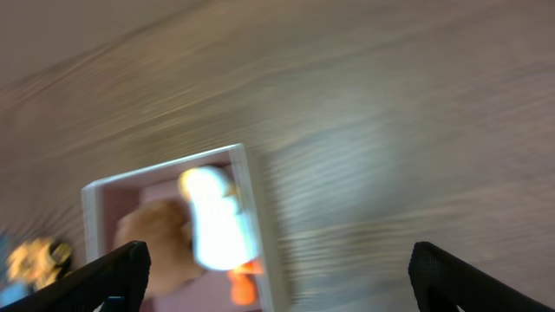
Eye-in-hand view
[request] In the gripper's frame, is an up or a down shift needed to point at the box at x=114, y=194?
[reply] down
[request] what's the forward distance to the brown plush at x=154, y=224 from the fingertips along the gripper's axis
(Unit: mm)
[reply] 190 mm
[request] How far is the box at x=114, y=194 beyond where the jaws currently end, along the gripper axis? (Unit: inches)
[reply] 9.2 in
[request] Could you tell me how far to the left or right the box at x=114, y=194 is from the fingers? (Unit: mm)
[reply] left: 207 mm
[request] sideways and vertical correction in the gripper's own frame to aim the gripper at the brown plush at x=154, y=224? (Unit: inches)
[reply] left: 5.6 in; down: 5.4 in
